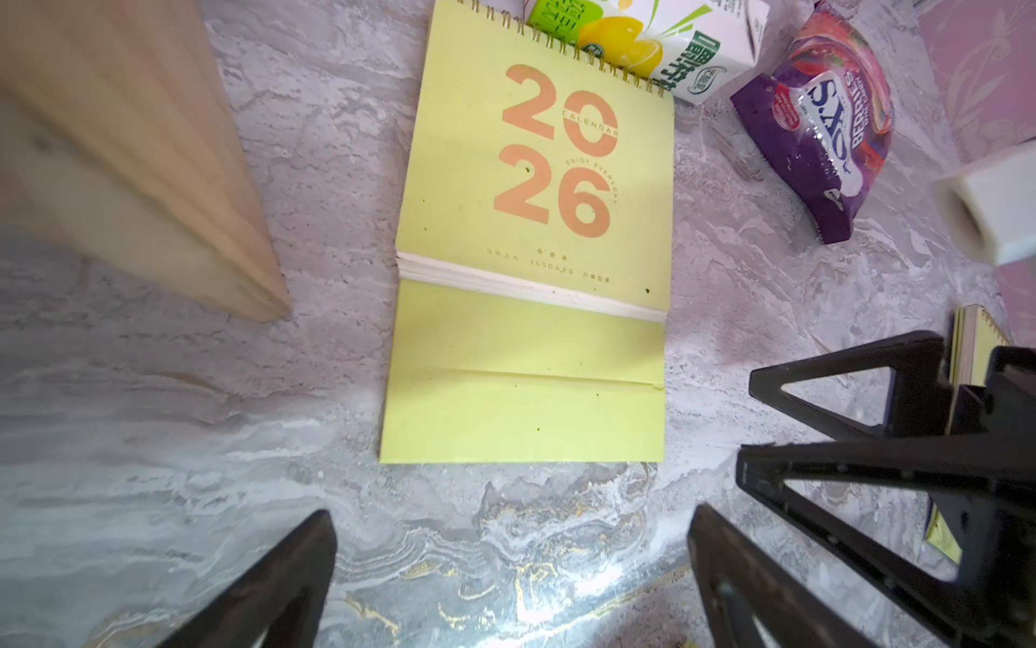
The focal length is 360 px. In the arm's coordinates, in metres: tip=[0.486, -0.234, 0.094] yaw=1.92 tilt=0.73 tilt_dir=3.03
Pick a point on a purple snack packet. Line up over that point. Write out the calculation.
Purple snack packet: at (818, 146)
Where the gripper would land: (453, 466)
Offset right in the picture ≈ 0.246 m
Offset up in the picture ≈ 0.186 m
Picture right, in the arm's axes = (cos(yaw), sin(yaw)) = (cos(1.92), sin(1.92)) = (-0.342, 0.940)
Picture up, in the arm's axes = (-sin(yaw), cos(yaw)) = (-0.940, -0.342)
Move = offset right · picture right + offset up · picture up = 0.246 · (-0.342, 0.940) + 0.186 · (-0.940, -0.342) = (-0.259, 0.168) m
Target = tip + move = (0.486, -0.234) + (-0.259, 0.168) = (0.227, -0.066) m
Distance to move = √((-0.259)² + 0.168²) = 0.309 m
Lined up already (within 0.02 m)? 0.309 ≥ 0.02, so no
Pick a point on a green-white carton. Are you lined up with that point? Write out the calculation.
Green-white carton: at (661, 45)
Where the gripper would land: (453, 466)
Offset right in the picture ≈ 0.108 m
Offset up in the picture ≈ 0.211 m
Picture right, in the arm's axes = (cos(yaw), sin(yaw)) = (cos(1.92), sin(1.92)) = (-0.342, 0.940)
Picture up, in the arm's axes = (-sin(yaw), cos(yaw)) = (-0.940, -0.342)
Move = offset right · picture right + offset up · picture up = 0.108 · (-0.342, 0.940) + 0.211 · (-0.940, -0.342) = (-0.235, 0.029) m
Target = tip + move = (0.486, -0.234) + (-0.235, 0.029) = (0.251, -0.205) m
Distance to move = √((-0.235)² + 0.029²) = 0.237 m
Lined up (within 0.02 m)? 0.237 ≥ 0.02, so no
